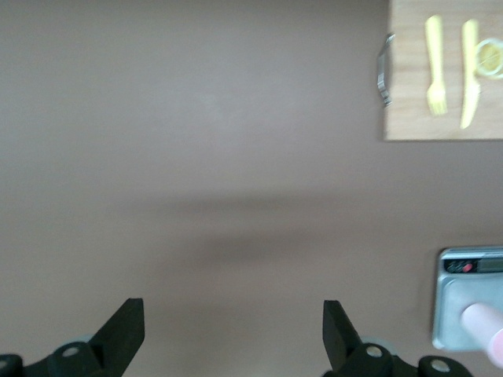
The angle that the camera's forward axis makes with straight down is 9 degrees.
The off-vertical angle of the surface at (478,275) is 67 degrees.
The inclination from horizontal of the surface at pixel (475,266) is 4 degrees.
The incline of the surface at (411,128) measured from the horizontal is 2 degrees.
